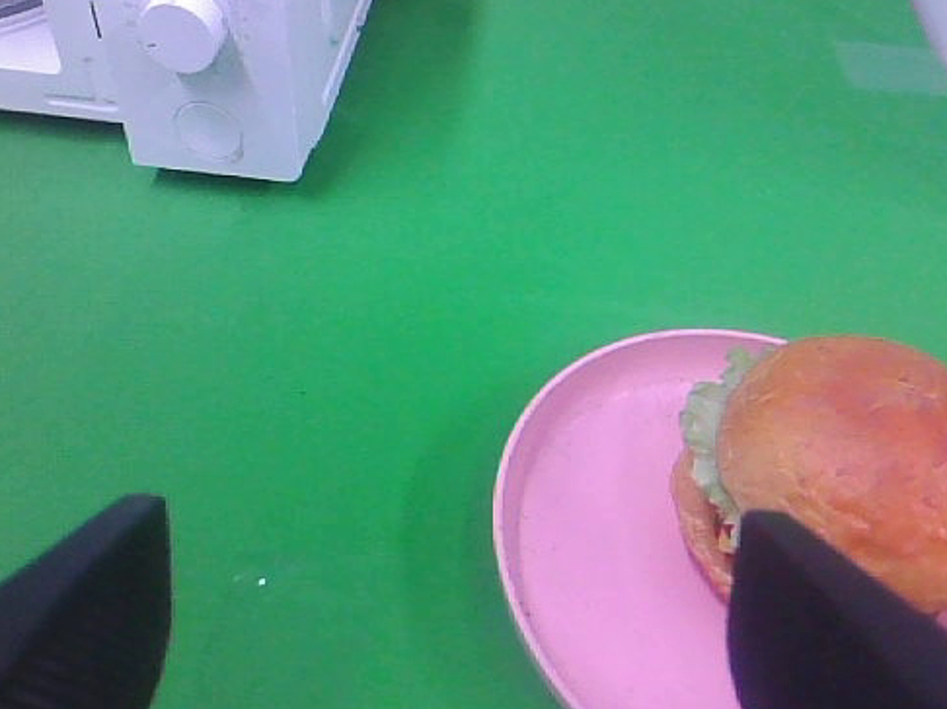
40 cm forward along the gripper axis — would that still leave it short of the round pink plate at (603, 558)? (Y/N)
N
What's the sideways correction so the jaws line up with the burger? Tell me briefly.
13 cm right.
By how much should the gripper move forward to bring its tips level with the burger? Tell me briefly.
The burger: 17 cm.
